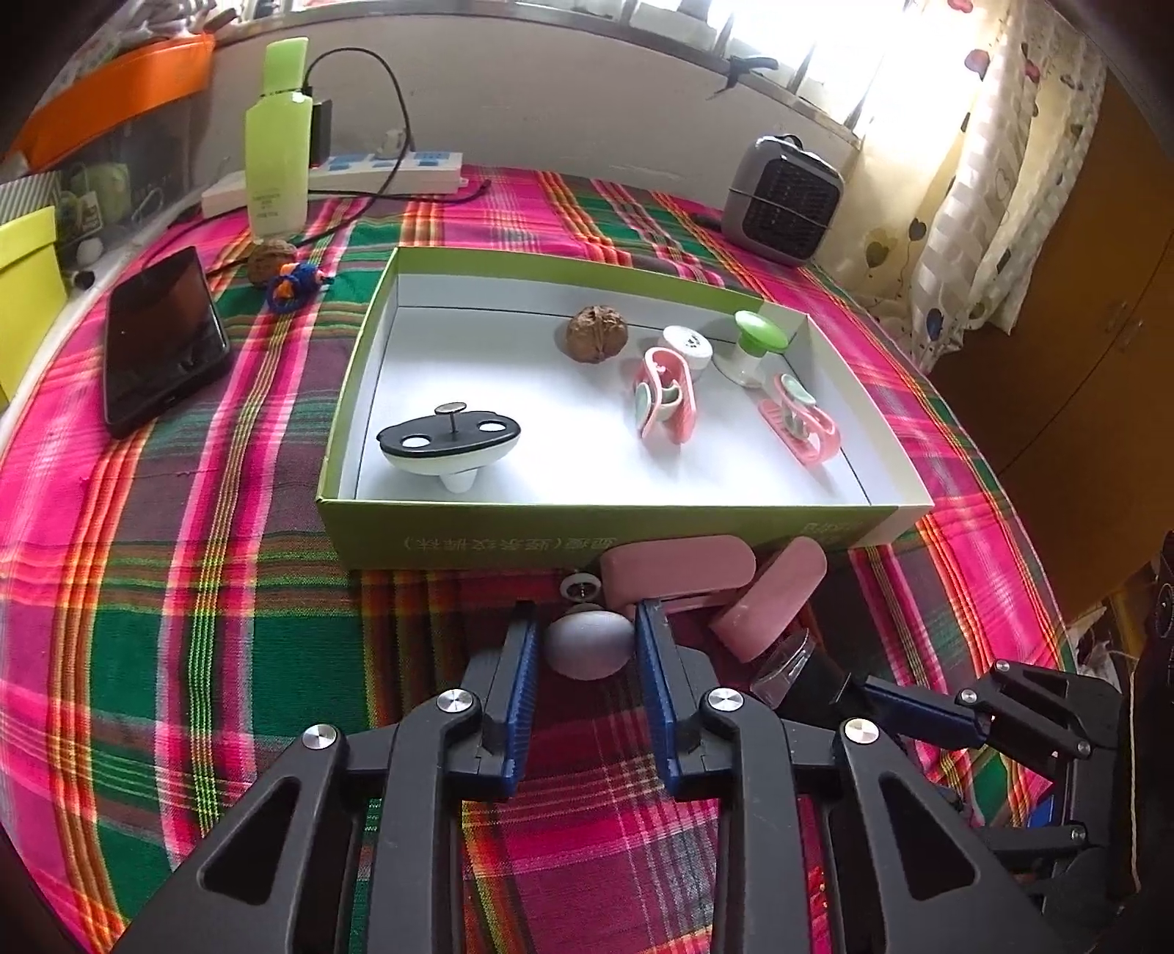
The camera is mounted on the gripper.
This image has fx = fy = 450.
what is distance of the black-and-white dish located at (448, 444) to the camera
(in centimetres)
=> 12.7 centimetres
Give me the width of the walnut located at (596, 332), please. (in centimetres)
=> 2.9 centimetres
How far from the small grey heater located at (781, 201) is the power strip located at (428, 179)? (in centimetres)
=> 33.4 centimetres
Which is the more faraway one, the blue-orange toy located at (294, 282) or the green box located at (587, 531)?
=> the blue-orange toy
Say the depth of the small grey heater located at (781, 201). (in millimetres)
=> 351 millimetres
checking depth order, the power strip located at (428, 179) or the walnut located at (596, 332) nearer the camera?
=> the walnut
